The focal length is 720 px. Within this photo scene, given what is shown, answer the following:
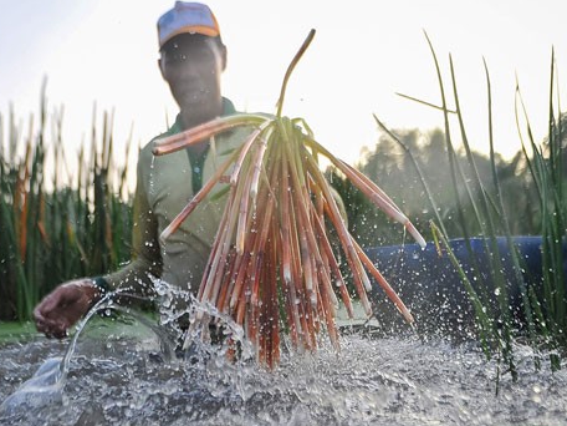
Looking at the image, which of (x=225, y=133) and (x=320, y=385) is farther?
(x=225, y=133)

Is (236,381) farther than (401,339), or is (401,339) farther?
(401,339)

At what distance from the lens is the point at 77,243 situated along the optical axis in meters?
3.32

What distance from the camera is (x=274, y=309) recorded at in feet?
4.36

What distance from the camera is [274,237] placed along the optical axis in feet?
4.24

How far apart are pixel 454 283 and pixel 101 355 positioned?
4.08 feet

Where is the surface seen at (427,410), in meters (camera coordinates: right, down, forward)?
(0.24, 0.33, 1.22)

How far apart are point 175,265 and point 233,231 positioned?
1.12 meters

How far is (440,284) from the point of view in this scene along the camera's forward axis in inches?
104

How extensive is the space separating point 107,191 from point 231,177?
7.71 feet

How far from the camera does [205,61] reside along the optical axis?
249 centimetres

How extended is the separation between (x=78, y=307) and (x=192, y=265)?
517 mm

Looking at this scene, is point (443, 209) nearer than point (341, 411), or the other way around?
point (341, 411)

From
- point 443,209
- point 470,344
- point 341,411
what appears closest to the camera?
point 341,411

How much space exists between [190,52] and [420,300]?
1.21 metres

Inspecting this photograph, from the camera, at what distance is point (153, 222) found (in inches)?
98.1

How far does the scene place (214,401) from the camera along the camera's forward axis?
1359mm

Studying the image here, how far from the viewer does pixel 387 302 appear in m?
2.56

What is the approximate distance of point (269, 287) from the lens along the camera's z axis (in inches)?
51.9

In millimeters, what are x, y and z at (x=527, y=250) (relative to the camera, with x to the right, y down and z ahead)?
(895, 139, 2654)

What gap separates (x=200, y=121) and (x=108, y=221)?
1.11 meters

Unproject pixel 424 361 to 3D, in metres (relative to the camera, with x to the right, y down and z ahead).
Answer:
(0.34, 0.35, 1.72)

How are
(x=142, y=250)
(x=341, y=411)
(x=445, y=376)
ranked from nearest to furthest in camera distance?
(x=341, y=411) < (x=445, y=376) < (x=142, y=250)
